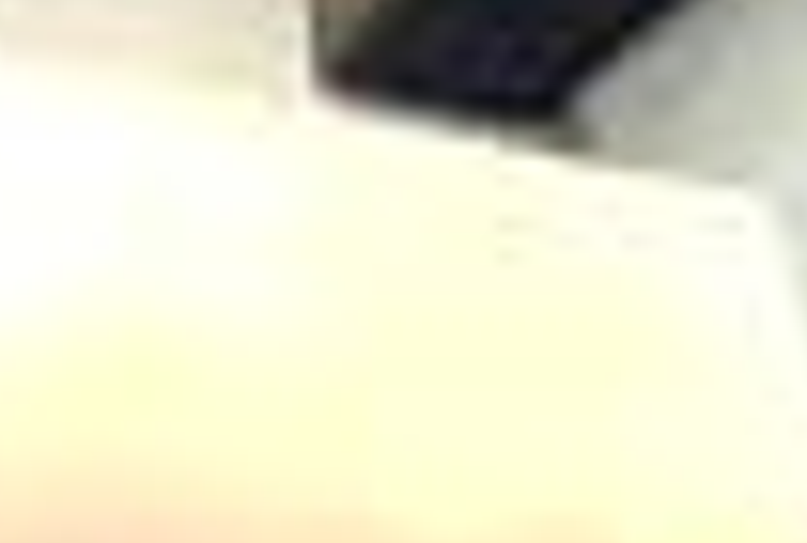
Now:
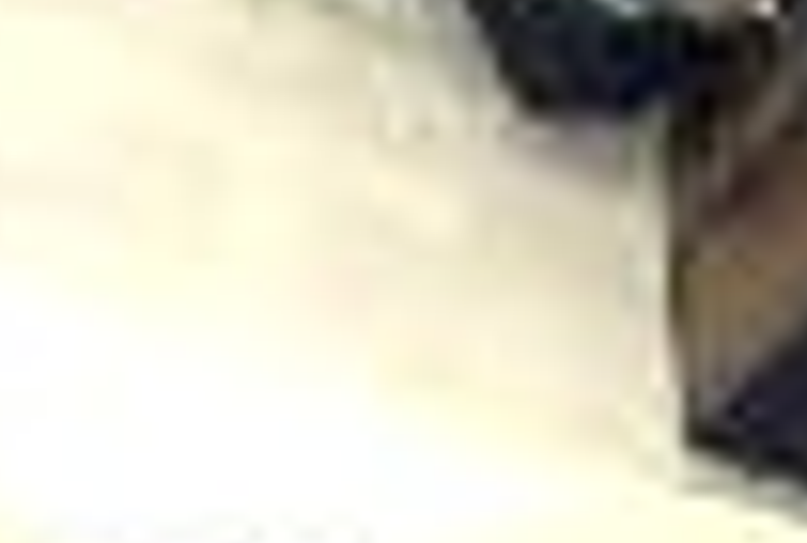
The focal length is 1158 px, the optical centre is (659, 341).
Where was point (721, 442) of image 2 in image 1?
[355, 75]
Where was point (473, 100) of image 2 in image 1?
out of view
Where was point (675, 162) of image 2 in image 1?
out of view
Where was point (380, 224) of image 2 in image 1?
out of view
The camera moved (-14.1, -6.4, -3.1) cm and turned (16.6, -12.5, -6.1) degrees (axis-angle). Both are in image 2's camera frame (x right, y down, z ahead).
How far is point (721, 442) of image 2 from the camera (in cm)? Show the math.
Match in image 1: (355, 75)
Lens distortion: too large to triangulate
Estimated depth ≈ 182.5 cm
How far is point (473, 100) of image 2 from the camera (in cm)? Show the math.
Match in image 1: out of view, so can't triangulate
Estimated depth ≈ 195.4 cm
